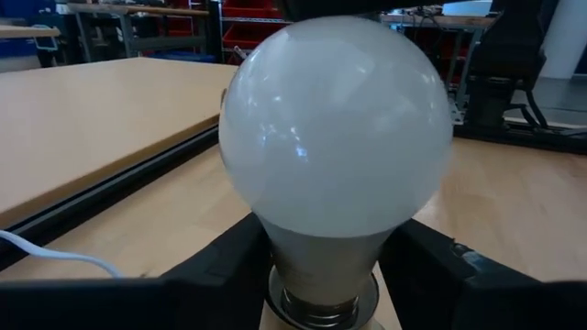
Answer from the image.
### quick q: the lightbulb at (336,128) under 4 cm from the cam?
no

